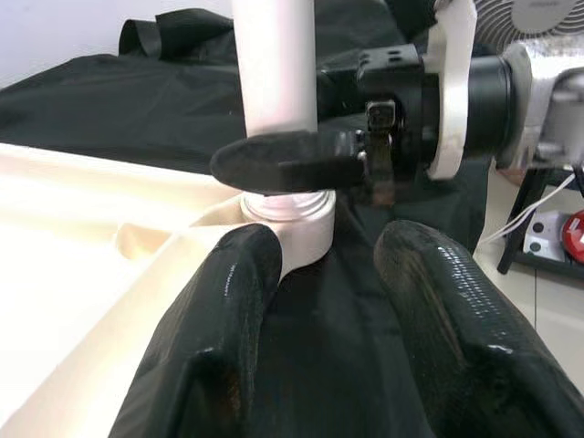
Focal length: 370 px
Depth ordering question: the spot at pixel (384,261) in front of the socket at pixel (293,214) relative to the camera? yes
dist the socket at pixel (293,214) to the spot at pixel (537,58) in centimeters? 12.2 centimetres
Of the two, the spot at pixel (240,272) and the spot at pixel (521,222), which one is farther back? the spot at pixel (521,222)
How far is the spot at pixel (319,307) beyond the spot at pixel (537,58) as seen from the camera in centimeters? 6.0 centimetres
